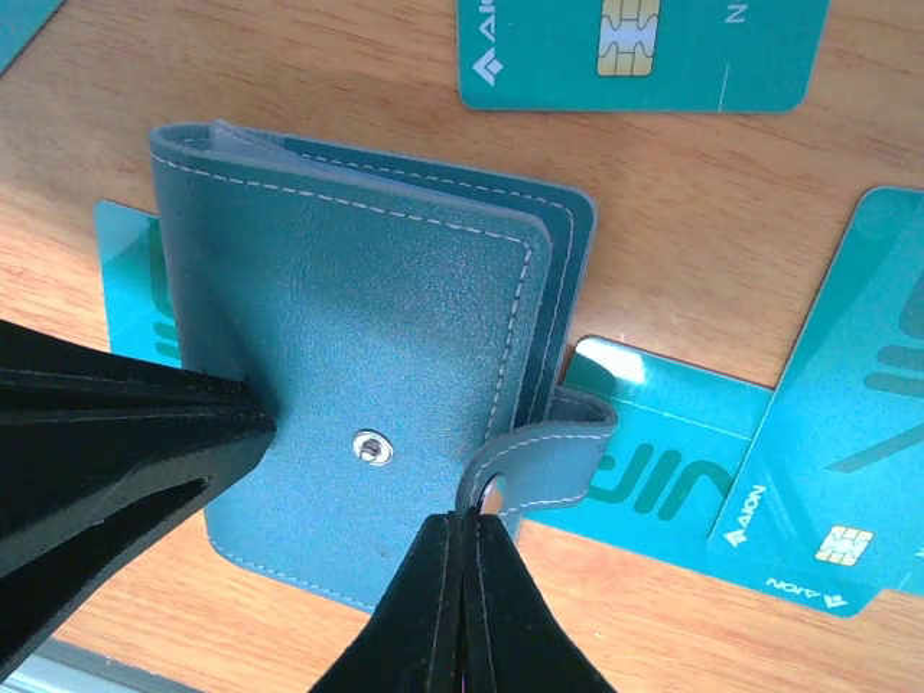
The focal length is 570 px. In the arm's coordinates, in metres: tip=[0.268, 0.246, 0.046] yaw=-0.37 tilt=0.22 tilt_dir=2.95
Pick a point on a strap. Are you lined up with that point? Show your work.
Strap: at (537, 459)
Where the gripper would land: (478, 485)
Offset right in the image ≈ 0.010 m
Offset up in the image ≈ 0.007 m
Image right, in the arm's axes = (cos(yaw), sin(yaw)) = (cos(-0.37), sin(-0.37)) = (0.932, -0.362)
Image up, in the arm's axes = (-sin(yaw), cos(yaw)) = (0.362, 0.932)
Move = offset right · image right + offset up · image up = 0.010 · (0.932, -0.362) + 0.007 · (0.362, 0.932) = (0.012, 0.003) m
New position = tip + move = (0.268, 0.246) + (0.012, 0.003) = (0.280, 0.249) m
Length of the move = √(0.012² + 0.003²) = 0.012 m
Lined up (within 0.02 m)? 0.012 < 0.02, so yes
